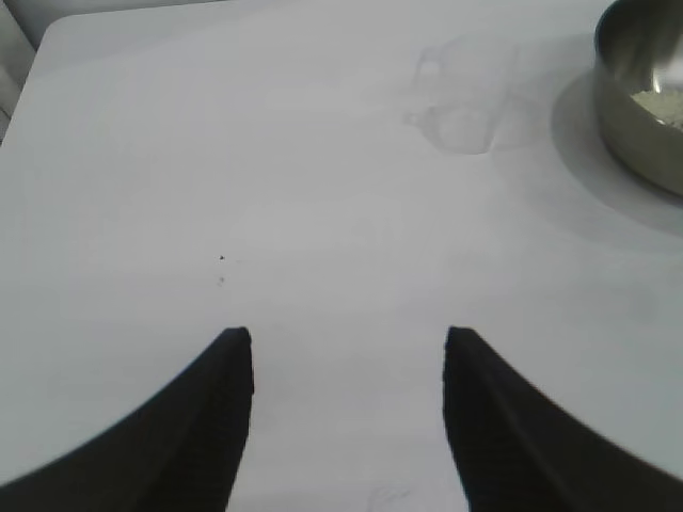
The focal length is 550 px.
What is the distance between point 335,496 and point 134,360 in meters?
0.156

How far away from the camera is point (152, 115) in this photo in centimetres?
49.5

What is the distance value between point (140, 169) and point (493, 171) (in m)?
0.291

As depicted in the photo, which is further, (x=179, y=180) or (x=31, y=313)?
(x=179, y=180)

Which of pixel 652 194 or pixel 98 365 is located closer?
pixel 98 365

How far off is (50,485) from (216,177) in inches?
15.81

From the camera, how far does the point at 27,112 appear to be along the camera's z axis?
50.1 cm

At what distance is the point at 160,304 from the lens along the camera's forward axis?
0.384 m

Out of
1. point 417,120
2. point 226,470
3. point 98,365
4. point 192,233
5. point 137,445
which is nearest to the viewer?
point 137,445

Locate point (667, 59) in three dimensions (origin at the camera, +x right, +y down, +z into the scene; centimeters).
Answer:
(27.7, -15.9, 48.3)

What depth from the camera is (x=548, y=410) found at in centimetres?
8.8

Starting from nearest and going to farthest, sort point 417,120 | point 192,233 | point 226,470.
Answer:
1. point 226,470
2. point 192,233
3. point 417,120

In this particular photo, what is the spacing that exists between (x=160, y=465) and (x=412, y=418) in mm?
285

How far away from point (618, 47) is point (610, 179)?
0.111 meters

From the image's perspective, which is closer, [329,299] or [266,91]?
[329,299]

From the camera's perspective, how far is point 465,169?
45.4cm

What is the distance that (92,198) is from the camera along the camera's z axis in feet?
1.446

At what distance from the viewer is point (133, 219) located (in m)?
0.428

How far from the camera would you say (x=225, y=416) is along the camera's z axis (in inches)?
3.96

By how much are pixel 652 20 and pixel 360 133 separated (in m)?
0.260

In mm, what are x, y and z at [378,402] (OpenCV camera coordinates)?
(18, 100, 342)

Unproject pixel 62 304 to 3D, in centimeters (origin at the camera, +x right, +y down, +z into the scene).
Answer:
(-19.9, 4.4, 38.6)

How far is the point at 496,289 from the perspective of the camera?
38.8cm
